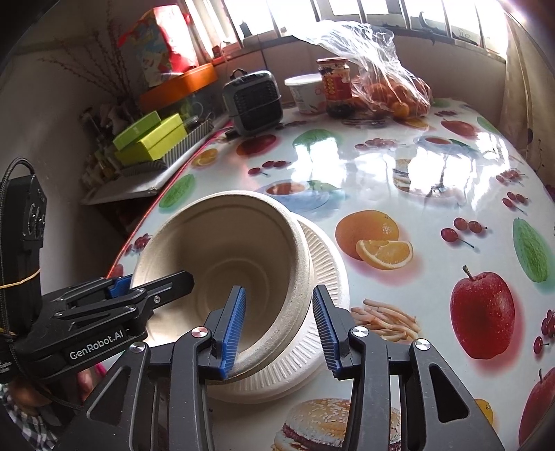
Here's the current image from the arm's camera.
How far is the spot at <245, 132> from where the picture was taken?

around 420 mm

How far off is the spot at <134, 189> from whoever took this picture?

around 488 mm

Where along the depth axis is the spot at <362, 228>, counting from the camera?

around 204 mm

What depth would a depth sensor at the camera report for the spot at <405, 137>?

around 293 mm

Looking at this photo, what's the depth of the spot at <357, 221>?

around 211 mm

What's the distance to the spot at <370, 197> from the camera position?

around 226 mm

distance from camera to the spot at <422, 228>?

around 182 mm

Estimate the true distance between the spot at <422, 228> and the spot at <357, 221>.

around 72 mm

